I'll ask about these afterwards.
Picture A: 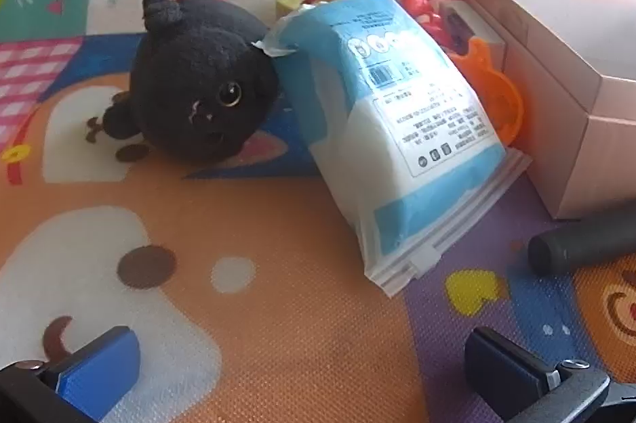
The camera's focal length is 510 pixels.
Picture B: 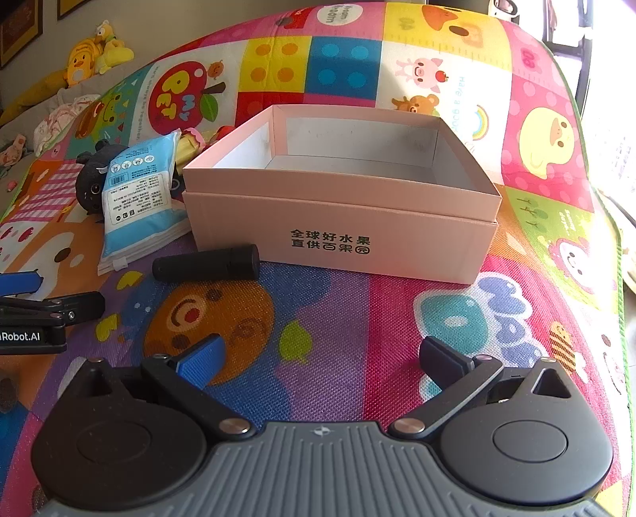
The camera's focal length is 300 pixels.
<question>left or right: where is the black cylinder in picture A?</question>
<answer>Right</answer>
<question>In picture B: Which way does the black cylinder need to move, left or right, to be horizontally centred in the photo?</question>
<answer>Right</answer>
